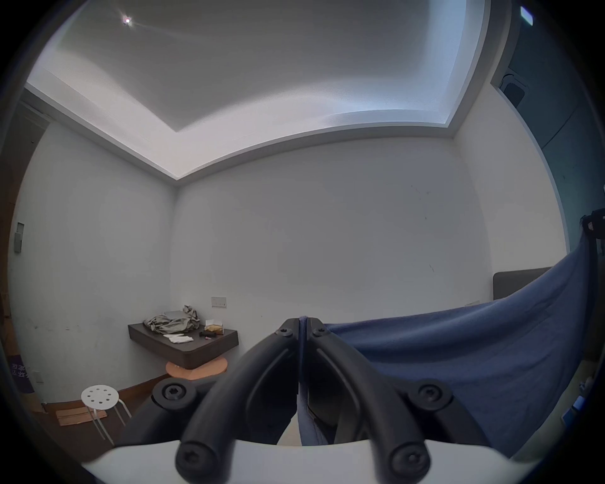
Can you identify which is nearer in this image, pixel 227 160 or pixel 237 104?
pixel 237 104

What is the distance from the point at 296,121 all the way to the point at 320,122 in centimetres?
24.5

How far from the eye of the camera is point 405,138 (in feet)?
4.36

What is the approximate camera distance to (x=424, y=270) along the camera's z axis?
1.14 meters

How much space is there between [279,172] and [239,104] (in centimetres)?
78.0

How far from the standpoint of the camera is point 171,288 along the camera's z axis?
1.64m

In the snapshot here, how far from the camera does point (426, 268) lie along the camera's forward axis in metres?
1.13

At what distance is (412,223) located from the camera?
3.983 ft

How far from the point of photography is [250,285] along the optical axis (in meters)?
1.43

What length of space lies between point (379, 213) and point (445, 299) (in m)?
0.87

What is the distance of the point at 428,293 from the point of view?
1097 millimetres

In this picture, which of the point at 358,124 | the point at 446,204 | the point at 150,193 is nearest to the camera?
the point at 446,204

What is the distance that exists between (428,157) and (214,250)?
7.158 ft

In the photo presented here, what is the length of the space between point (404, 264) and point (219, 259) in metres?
1.56

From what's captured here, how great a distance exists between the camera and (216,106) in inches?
47.96

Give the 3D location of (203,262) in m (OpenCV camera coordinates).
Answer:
(-0.971, 0.194, 1.577)

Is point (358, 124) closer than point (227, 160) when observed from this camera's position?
Yes

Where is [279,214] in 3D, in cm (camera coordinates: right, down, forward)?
(-19.3, -23.5, 147.2)

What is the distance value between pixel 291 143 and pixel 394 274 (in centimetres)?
140.5

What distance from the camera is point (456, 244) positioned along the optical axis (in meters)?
1.09

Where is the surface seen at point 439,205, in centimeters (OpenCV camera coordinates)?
(112.6, -30.7, 117.6)

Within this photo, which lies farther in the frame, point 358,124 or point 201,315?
point 201,315

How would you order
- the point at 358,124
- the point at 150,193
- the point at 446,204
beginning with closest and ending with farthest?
the point at 446,204 → the point at 358,124 → the point at 150,193
